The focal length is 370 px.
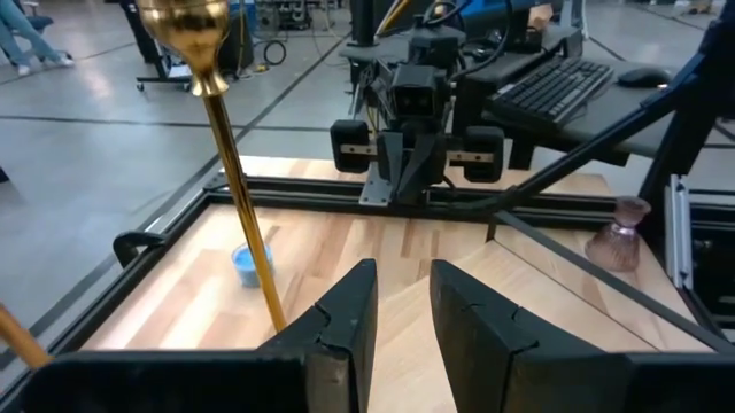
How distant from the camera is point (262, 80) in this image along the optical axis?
12.646 feet

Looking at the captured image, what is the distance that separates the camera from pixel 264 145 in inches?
105.17

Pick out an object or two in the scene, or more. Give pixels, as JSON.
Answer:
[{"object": "gold candlestick", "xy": [245, 218]}]

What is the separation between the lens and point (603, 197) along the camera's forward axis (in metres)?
0.607

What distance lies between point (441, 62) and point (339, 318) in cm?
40.8

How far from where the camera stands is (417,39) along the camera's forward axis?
16.26 inches

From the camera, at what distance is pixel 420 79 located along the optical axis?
373 mm

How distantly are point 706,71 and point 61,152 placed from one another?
353.0 cm

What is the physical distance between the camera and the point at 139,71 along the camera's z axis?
422.1cm

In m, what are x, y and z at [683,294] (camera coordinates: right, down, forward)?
(0.397, 0.107, 0.466)

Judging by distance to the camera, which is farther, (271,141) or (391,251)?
(271,141)

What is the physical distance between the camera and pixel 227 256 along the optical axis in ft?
1.837

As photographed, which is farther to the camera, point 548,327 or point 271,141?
point 271,141

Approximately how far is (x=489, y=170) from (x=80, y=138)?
3501 millimetres

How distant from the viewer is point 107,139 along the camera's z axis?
2.855 m

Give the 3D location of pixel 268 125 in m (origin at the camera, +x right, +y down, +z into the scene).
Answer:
(-0.813, -0.670, 2.944)

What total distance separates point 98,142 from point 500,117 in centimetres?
312.0

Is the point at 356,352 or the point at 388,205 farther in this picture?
the point at 388,205
